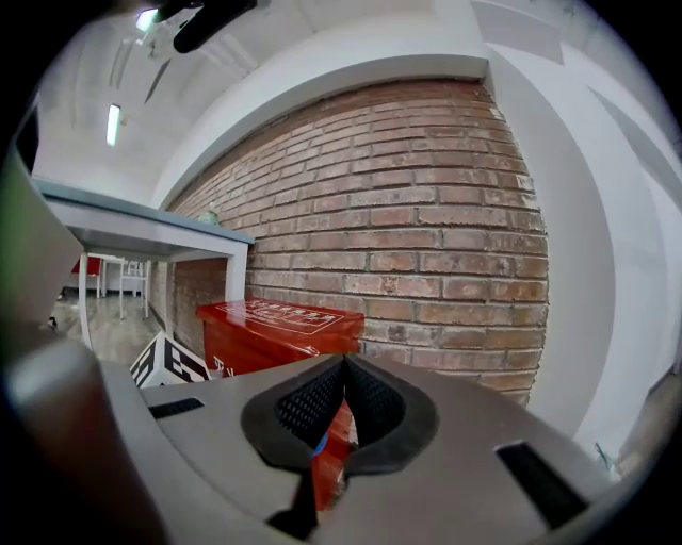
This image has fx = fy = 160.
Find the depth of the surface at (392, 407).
~6.1 centimeters

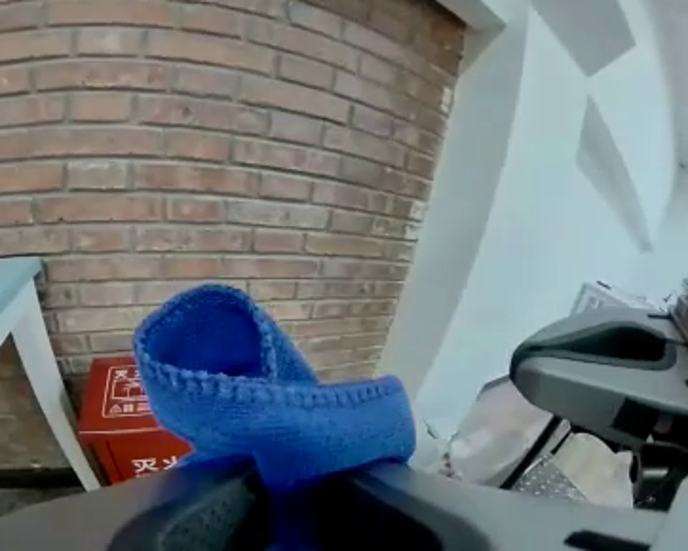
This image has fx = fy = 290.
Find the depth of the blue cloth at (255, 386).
~6.6 centimeters

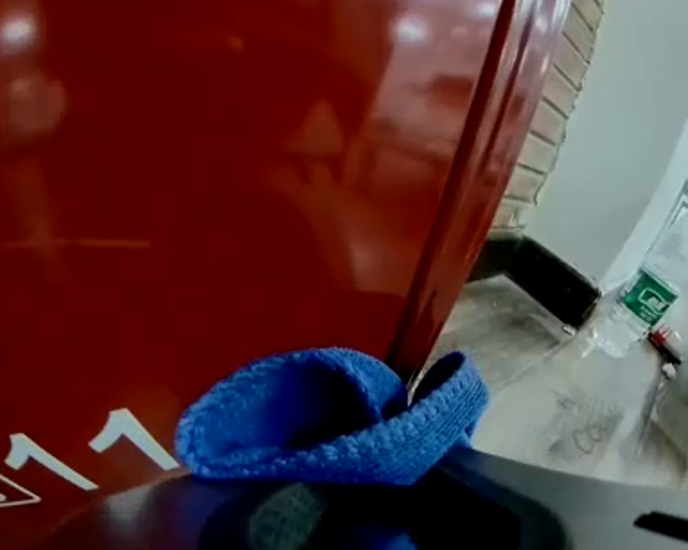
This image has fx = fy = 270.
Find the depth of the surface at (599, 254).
~36.4 centimeters

